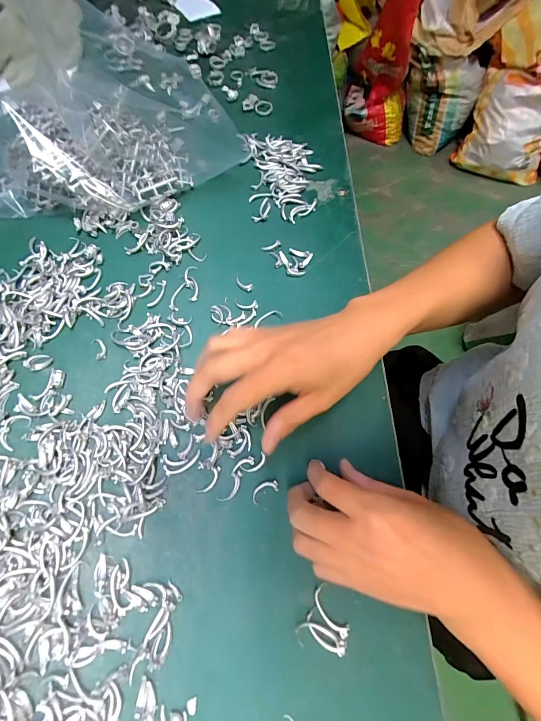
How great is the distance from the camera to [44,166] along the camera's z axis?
332 mm

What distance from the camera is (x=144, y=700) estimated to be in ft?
0.695

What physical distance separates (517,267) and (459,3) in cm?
163.8

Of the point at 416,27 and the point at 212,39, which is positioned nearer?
the point at 212,39

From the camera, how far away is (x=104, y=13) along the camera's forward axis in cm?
49.2

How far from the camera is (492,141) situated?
4.515ft

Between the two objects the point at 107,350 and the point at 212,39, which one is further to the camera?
the point at 212,39

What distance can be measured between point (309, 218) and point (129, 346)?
230 mm

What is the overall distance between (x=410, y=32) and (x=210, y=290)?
1.552 m

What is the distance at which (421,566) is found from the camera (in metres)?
0.195

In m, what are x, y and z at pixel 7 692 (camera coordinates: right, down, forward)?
(-0.160, 0.201, 0.212)

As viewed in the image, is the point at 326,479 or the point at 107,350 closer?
the point at 326,479

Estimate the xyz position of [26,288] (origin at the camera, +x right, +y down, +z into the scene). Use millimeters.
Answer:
(-227, -67, 325)

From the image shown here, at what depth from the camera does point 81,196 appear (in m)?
0.352

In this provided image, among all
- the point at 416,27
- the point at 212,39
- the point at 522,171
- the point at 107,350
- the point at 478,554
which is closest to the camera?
the point at 478,554

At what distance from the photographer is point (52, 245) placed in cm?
35.0

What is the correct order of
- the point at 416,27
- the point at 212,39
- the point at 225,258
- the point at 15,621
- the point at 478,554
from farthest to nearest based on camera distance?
the point at 416,27, the point at 212,39, the point at 225,258, the point at 15,621, the point at 478,554

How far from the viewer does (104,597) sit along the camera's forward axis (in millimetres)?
234

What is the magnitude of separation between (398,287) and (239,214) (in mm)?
194

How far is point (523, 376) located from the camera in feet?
0.688

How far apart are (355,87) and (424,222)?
2.106ft

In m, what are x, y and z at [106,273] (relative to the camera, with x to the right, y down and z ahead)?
(-0.161, -0.085, 0.341)

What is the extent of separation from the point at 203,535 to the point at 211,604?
43 mm
